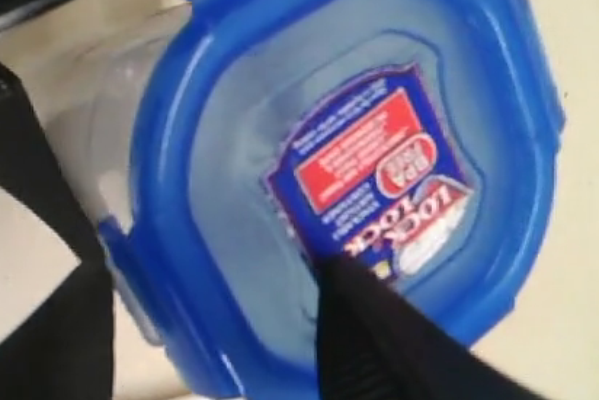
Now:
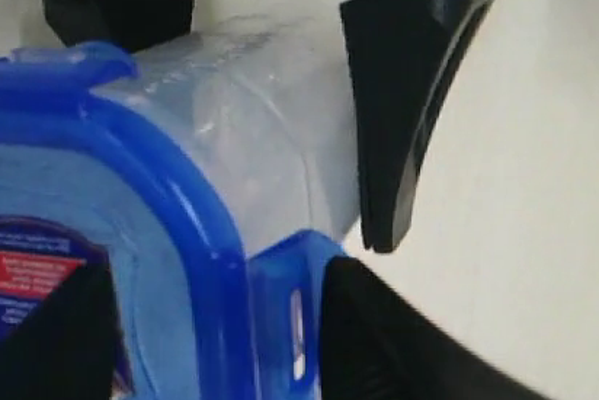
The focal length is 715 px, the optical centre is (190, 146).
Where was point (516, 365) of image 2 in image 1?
hidden
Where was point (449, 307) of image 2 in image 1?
hidden
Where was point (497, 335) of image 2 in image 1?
hidden
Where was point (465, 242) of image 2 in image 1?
hidden
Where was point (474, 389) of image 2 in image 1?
on the gripper
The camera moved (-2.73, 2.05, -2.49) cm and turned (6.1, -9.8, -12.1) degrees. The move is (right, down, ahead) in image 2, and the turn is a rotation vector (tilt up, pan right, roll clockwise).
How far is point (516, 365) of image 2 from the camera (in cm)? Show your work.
In image 1: hidden, so can't triangulate
Depth by eye ≈ 32.9 cm
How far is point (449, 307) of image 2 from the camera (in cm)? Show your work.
In image 1: hidden, so can't triangulate
Depth by eye ≈ 32.1 cm
